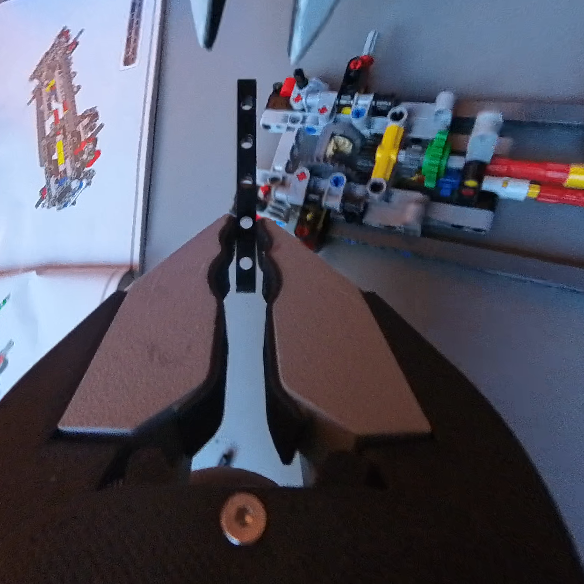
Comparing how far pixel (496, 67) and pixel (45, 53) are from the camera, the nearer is pixel (496, 67).
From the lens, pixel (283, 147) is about 0.177 metres away.
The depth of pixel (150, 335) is 0.081 metres.
